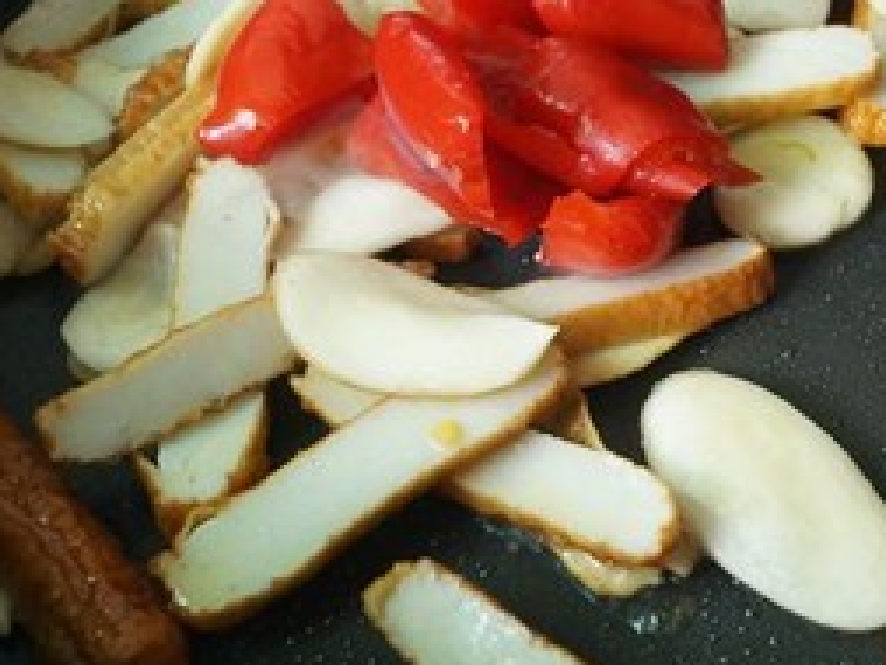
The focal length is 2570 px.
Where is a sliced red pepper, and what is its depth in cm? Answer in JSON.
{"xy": [604, 120], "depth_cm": 30.0}
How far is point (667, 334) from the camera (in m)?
0.30
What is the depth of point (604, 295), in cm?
29.2
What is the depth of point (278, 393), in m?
0.29
